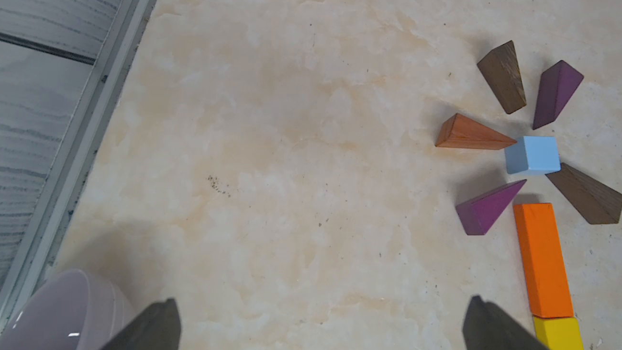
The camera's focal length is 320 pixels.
**Question:** How far forward is the pale bowl at [56, 322], measured from the fingertips along where the gripper points?
**Answer:** around 4 in

**Question:** Is moving up or moving down in the wrist cam view what aims the gripper at the pale bowl at [56, 322]?
**Answer:** down

**Question:** Which side of the fingers is the pale bowl at [56, 322] on, and how far over?
**Answer:** 8 in to the left

